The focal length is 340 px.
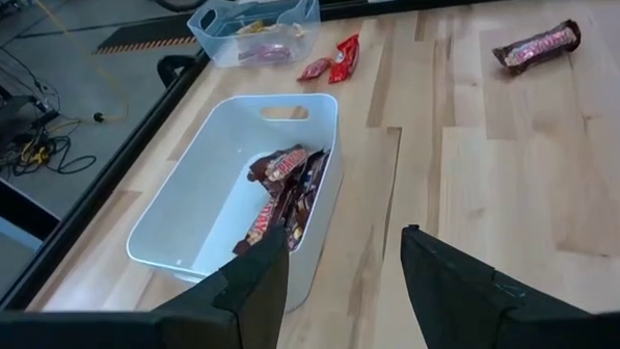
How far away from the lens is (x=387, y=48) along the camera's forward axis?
497mm

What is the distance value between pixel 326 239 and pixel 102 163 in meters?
2.119

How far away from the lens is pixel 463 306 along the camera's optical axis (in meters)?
0.068

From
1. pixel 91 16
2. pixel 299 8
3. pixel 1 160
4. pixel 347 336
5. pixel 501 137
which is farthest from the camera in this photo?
pixel 91 16

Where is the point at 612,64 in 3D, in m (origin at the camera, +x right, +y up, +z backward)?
(0.333, 0.121, -0.365)

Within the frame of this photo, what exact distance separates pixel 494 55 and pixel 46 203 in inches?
90.91

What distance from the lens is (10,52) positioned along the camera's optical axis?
3.762 meters

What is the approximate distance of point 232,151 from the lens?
384 mm

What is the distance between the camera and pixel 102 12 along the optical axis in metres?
3.938

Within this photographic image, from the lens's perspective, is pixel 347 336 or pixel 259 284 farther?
pixel 347 336

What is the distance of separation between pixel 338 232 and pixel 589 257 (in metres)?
0.197

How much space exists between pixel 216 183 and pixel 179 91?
26.5 cm

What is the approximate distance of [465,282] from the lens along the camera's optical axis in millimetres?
68

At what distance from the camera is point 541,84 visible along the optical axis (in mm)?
373

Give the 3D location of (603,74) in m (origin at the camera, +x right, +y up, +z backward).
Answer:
(0.319, 0.109, -0.359)

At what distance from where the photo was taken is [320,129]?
351mm

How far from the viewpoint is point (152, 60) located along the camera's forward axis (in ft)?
9.082

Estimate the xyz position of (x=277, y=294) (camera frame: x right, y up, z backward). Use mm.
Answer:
(-8, -31, -87)

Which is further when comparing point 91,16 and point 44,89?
point 91,16

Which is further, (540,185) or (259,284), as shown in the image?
(540,185)

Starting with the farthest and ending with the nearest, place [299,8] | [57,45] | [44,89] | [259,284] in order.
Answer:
[57,45], [44,89], [299,8], [259,284]

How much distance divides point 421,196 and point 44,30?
5.105 metres

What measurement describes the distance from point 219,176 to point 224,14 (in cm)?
41.2
